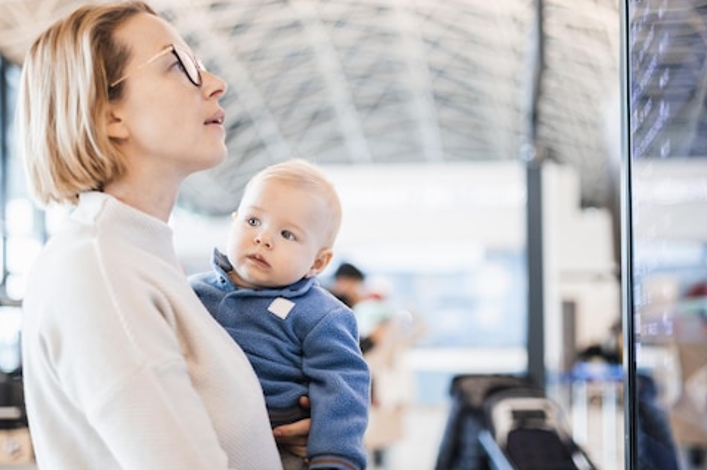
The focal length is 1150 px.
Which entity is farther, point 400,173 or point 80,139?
point 400,173

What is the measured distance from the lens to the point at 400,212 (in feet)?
81.6

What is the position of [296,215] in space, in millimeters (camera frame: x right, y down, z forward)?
(-102, -36, 2056)

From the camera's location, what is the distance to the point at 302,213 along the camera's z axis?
2.06m

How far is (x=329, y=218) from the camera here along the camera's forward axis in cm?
212

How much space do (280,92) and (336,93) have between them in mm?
3780

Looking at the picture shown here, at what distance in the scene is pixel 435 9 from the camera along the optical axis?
28994 millimetres

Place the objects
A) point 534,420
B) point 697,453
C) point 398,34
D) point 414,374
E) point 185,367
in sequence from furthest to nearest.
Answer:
1. point 398,34
2. point 414,374
3. point 534,420
4. point 697,453
5. point 185,367

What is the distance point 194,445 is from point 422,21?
2966cm

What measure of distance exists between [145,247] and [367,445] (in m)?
7.49

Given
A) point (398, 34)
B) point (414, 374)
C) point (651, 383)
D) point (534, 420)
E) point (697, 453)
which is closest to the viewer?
point (697, 453)

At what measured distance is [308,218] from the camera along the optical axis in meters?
2.07

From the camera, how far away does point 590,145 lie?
137 feet

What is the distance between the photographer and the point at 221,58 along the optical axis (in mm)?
29670

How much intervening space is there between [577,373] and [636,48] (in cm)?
1643

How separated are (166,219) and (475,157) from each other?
52.6 metres

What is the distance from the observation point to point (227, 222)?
93.1 feet

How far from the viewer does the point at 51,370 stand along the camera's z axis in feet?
5.08

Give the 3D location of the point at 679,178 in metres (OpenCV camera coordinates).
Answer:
(0.59, -0.10, 2.11)

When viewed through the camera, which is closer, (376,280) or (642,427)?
(642,427)

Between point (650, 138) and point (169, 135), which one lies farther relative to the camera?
point (650, 138)

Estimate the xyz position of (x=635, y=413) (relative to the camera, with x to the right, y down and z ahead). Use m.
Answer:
(0.55, 0.35, 2.25)

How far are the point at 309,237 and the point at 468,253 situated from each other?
912 inches
